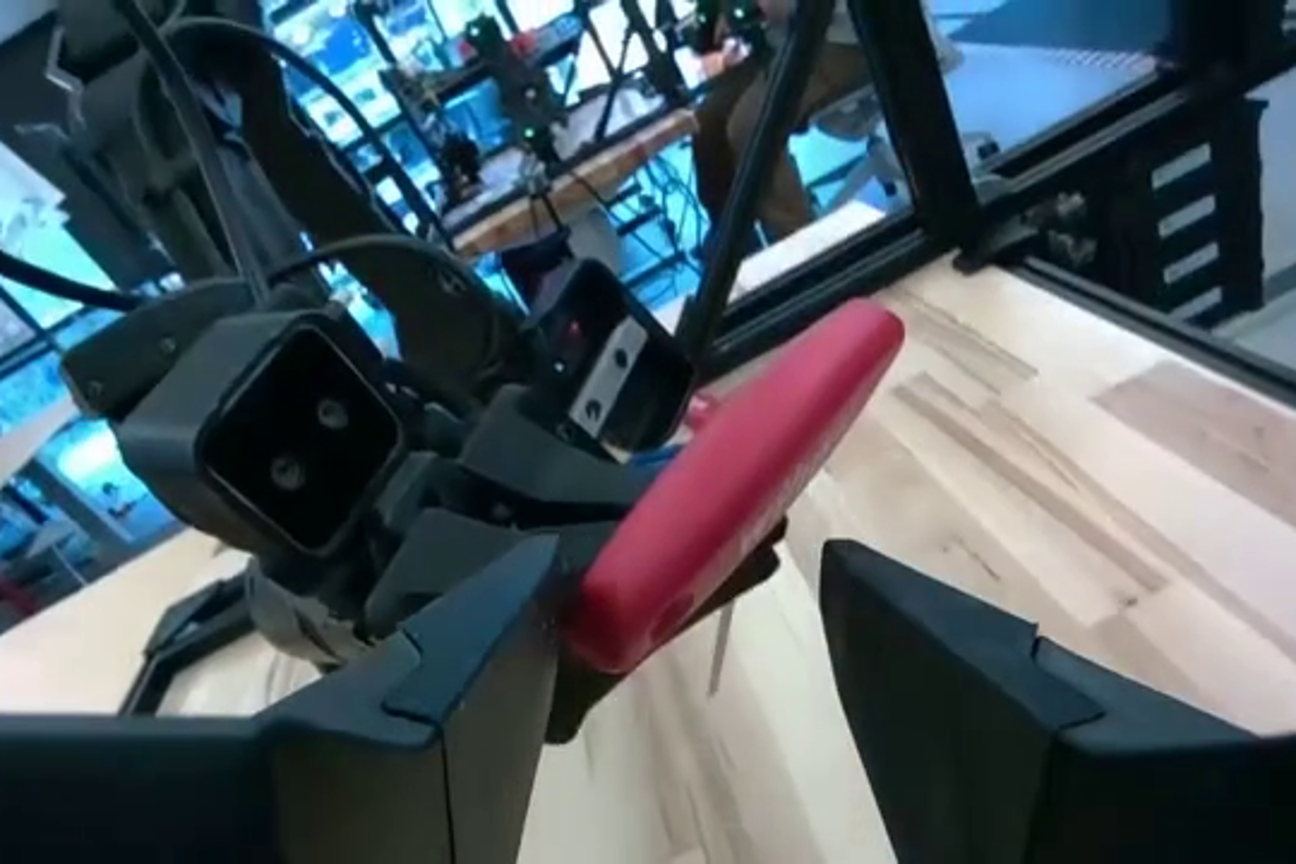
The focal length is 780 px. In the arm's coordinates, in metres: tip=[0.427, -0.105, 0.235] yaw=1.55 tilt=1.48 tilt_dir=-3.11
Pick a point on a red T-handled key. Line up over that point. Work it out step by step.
Red T-handled key: pixel (716, 502)
Spot straight below the gripper: (696, 574)
Offset right in the image ≈ 0.008 m
Offset up in the image ≈ 0.001 m
Image right, in the arm's axes = (cos(yaw), sin(yaw)) = (cos(1.55), sin(1.55)) = (0.021, 1.000)
Image up, in the arm's axes = (-sin(yaw), cos(yaw)) = (-1.000, 0.021)
Move = offset right × image right + offset up × image up = 0.008 × (0.021, 1.000) + 0.001 × (-1.000, 0.021) = (-0.001, 0.008) m
Target = tip + move = (0.427, -0.105) + (-0.001, 0.008) = (0.426, -0.097) m
Distance to move = √((-0.001)² + 0.008²) = 0.008 m
Lined up to begin with (within 0.02 m)? 0.008 < 0.02, so yes
